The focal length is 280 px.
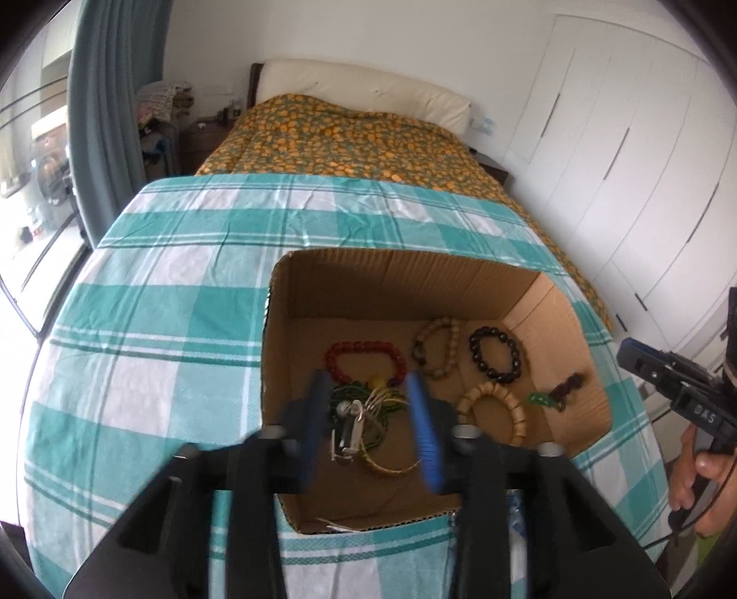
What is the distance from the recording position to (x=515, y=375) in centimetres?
27.4

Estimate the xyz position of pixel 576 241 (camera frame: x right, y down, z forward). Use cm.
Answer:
(158.9, -47.8, 167.4)

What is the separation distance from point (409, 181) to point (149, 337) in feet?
4.362

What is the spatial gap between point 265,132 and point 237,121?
32.8cm

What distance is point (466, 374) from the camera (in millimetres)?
278

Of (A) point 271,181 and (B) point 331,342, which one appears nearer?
(B) point 331,342

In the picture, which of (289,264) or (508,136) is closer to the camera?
(289,264)

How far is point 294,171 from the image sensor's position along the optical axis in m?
1.165

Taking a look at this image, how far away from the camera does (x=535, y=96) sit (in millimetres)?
1743

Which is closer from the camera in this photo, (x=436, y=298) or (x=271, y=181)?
(x=436, y=298)

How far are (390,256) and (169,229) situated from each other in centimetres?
33.7

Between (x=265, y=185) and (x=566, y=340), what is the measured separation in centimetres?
52.2

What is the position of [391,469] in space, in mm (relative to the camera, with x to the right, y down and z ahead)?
(21, 132, 201)

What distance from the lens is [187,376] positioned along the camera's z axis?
0.217m

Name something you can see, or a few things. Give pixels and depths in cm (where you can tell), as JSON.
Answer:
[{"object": "cardboard box", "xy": [395, 281], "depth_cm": 26.1}, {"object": "red bead bracelet", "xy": [366, 356]}, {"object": "green charm", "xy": [544, 398]}, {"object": "green cord bracelet", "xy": [352, 395]}, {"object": "checked table", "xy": [152, 323], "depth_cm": 23.9}]

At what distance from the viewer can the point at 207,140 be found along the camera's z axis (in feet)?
5.302

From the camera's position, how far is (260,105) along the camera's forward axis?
147.8 centimetres

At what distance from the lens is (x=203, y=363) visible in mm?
230
